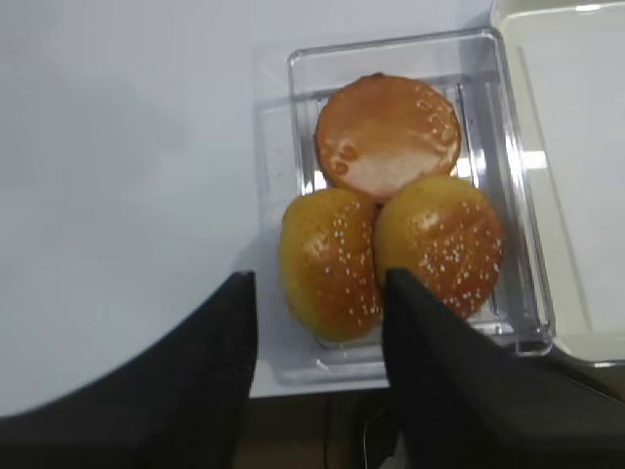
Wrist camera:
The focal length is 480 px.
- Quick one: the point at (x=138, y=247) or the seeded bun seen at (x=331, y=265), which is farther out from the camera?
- The point at (x=138, y=247)
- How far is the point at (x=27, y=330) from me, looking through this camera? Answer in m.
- 0.336 meters
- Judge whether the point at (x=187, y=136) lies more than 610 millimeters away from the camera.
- No
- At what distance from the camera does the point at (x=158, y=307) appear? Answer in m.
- 0.332 meters
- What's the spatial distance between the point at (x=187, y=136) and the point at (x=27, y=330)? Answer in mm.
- 176 millimeters
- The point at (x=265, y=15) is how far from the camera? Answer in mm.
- 368 millimeters
